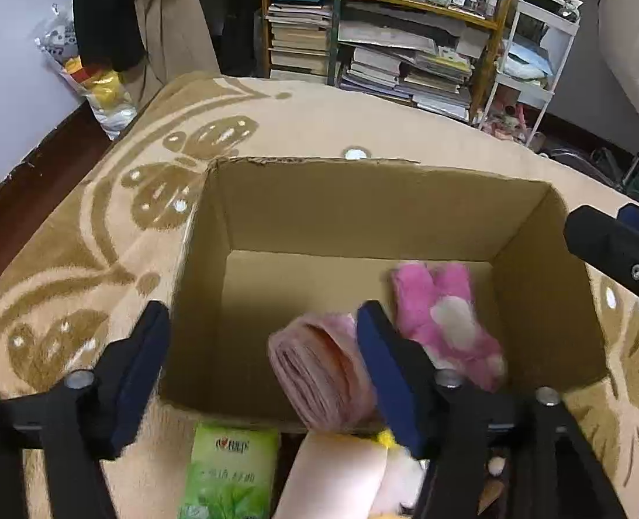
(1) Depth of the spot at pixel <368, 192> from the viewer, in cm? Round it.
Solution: 23 cm
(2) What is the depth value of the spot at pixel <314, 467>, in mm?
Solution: 186 mm
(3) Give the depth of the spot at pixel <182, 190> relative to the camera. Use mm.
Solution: 345 mm
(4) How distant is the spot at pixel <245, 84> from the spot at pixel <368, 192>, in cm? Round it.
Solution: 36 cm
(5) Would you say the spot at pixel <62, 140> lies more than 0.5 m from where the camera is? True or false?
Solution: true
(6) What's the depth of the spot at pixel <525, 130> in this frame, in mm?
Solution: 1051 mm
